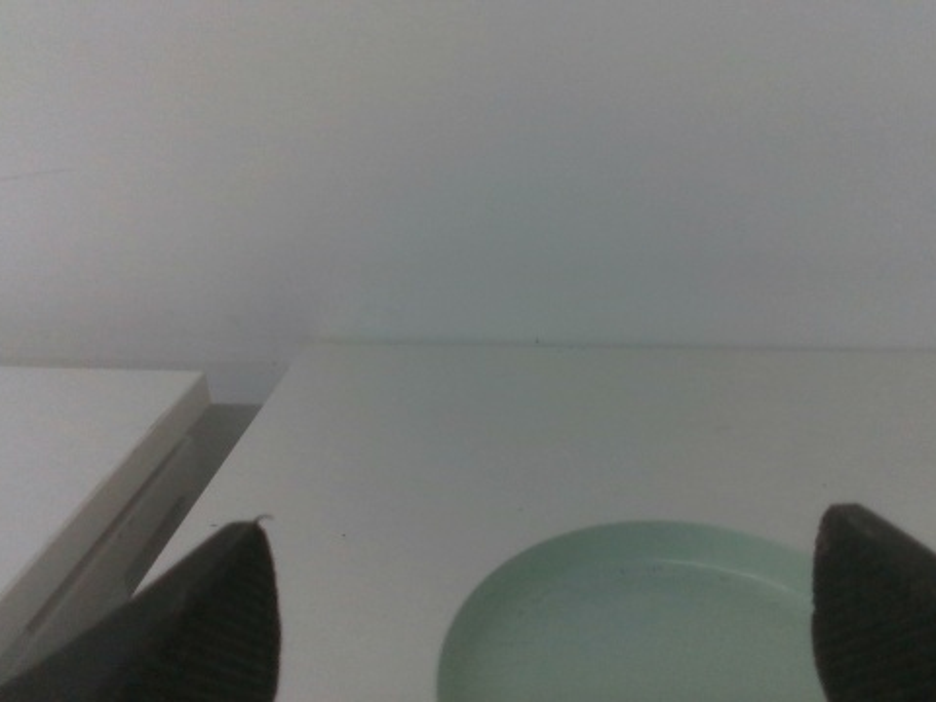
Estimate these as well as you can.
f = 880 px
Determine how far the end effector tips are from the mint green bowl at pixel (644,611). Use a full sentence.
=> Distance from the claw tips to the mint green bowl at pixel (644,611) is estimated at 0.285 m.
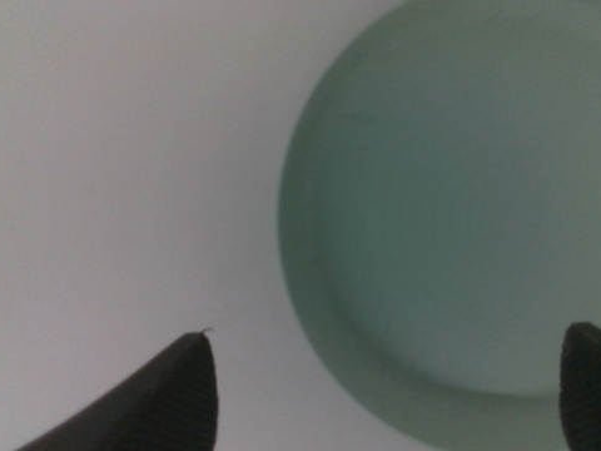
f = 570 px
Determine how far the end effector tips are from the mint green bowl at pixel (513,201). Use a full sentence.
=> Distance from the claw tips to the mint green bowl at pixel (513,201) is estimated at 0.140 m.
